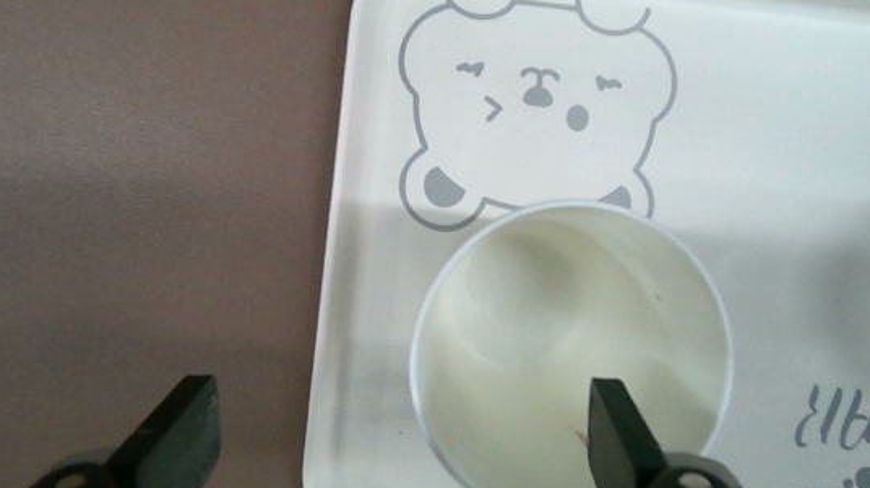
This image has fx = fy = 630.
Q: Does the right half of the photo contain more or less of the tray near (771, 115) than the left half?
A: More
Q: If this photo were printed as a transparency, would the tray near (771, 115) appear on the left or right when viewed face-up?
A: Right
